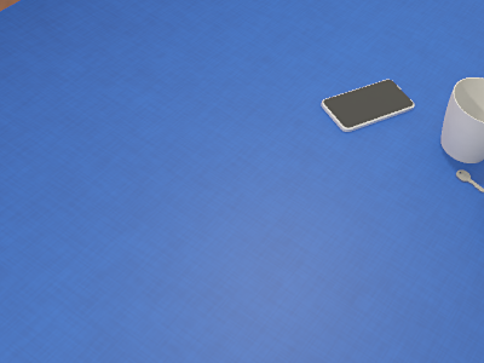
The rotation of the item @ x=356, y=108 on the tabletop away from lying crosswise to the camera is 31°.
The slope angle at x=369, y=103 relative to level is 0°.
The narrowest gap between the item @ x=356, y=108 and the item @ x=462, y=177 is 13.1 cm.
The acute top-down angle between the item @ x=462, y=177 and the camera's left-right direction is 46°.
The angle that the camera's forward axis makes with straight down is 42°.
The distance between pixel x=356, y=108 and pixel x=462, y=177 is 18.8 cm.
